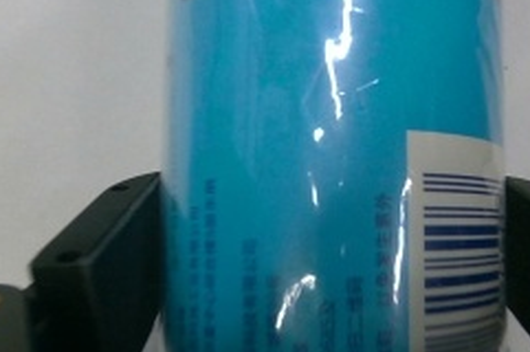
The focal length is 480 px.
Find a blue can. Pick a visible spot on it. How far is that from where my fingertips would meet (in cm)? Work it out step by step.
Where the fingertips would meet: at (320, 197), depth ≈ 10.8 cm
Blue can: at (333, 172), depth ≈ 6.6 cm
Ahead = object depth - fingertip depth = 6.6 - 10.8 = -4.2 cm
Right of the fingertips ≈ 0.0 cm
Down from the fingertips ≈ -0.2 cm
Distance = √(ahead² + right² + down²) = √((-4.2)² + 0.0² + (-0.2)²) = 4.2 cm
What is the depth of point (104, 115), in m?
0.12
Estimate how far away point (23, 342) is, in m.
0.06
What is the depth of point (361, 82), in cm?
6.6
